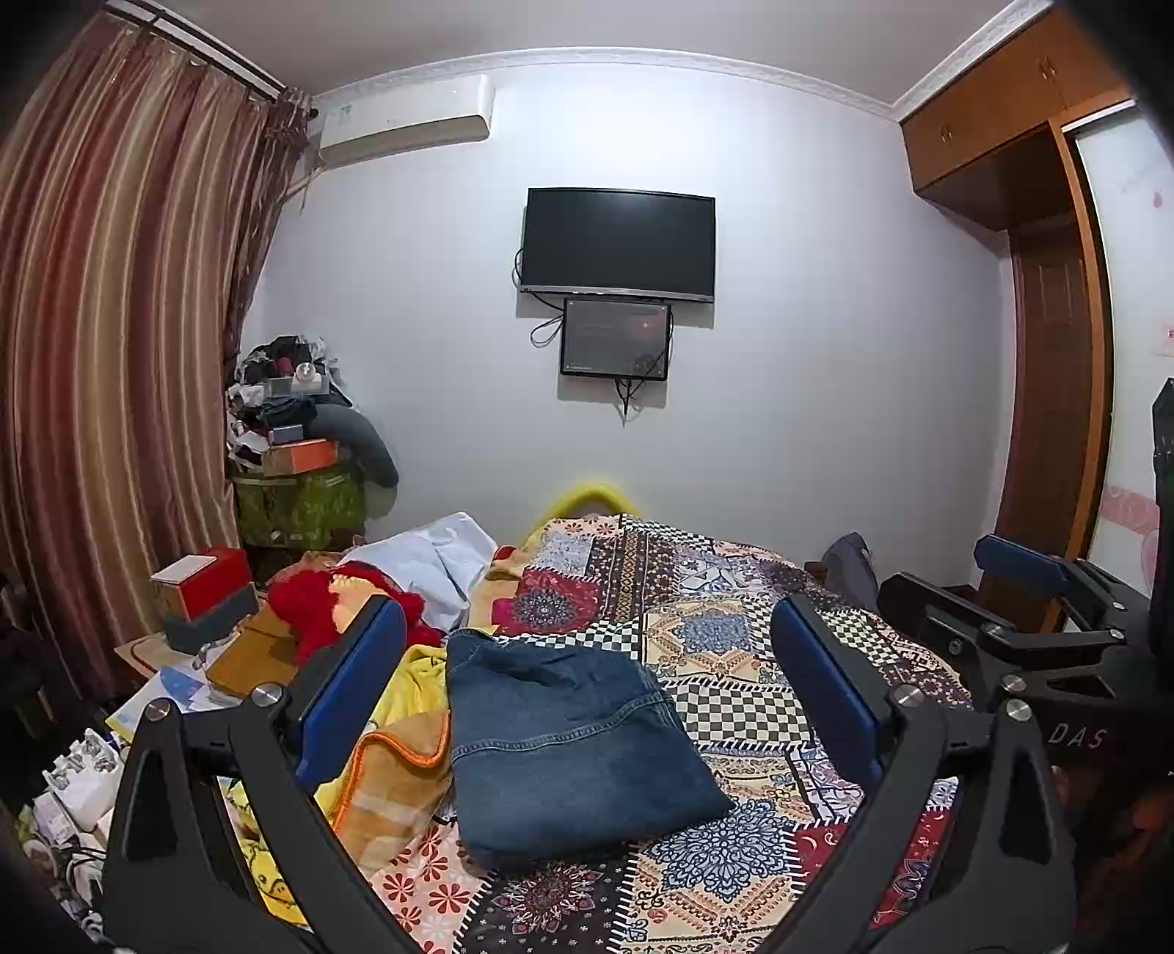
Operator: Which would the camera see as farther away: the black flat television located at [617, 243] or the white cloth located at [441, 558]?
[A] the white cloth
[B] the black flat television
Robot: [B] the black flat television
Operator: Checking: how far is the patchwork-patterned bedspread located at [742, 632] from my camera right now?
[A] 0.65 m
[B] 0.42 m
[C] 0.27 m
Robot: [A] 0.65 m
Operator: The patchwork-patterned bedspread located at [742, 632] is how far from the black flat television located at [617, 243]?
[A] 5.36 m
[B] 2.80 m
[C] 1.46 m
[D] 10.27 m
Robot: [C] 1.46 m
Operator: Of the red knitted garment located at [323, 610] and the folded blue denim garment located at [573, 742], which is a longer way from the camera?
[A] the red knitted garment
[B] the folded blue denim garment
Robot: [A] the red knitted garment
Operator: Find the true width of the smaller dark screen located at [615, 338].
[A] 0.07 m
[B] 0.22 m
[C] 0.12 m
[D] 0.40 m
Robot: [D] 0.40 m
